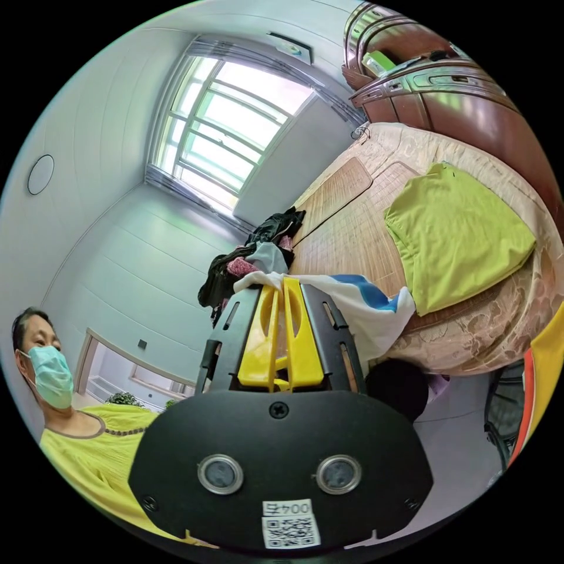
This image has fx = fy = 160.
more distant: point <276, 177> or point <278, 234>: point <276, 177>
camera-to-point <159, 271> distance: 2.20 metres
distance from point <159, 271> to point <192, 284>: 0.61 metres
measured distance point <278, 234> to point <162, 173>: 3.07 metres
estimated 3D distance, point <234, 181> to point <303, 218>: 2.11 metres
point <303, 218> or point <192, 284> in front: point <303, 218>
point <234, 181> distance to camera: 2.59 metres
